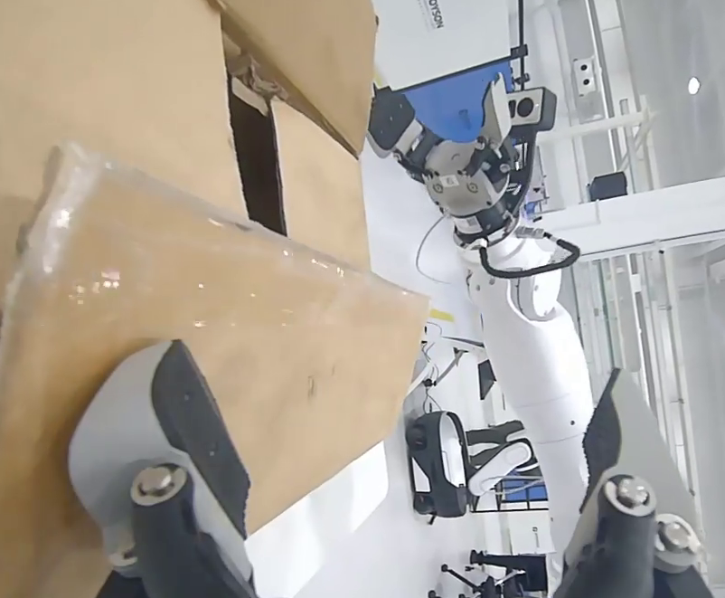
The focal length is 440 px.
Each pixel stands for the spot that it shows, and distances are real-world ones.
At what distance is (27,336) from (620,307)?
648.5 cm

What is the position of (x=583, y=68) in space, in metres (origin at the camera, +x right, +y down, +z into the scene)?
(2.711, -2.850, 5.376)

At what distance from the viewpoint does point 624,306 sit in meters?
5.509

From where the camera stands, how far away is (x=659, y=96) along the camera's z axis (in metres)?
5.408

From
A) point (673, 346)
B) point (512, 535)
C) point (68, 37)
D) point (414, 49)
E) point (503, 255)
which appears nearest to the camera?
point (68, 37)

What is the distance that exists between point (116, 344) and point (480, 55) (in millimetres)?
3412

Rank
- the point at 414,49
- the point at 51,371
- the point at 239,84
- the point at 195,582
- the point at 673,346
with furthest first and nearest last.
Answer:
1. the point at 673,346
2. the point at 414,49
3. the point at 239,84
4. the point at 51,371
5. the point at 195,582

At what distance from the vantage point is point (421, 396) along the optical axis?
3.300 m

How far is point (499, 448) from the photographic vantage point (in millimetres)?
2870

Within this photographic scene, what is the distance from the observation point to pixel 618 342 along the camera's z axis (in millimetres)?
5456

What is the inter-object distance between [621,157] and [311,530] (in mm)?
6419

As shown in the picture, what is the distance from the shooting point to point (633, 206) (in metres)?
4.600

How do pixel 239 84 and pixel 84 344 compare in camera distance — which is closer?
pixel 84 344

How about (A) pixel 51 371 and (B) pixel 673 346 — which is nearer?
(A) pixel 51 371

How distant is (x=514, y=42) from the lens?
2.863m

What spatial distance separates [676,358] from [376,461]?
233.75 inches

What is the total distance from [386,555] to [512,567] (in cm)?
170.6

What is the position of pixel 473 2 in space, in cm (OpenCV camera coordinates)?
(62.6, -168.4, 257.0)

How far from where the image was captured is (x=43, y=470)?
0.084 metres

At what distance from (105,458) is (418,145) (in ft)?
1.277

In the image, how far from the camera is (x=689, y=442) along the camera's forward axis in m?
4.937

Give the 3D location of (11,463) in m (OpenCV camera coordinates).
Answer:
(-0.065, 0.030, 0.079)

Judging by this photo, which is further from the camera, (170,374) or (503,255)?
(503,255)
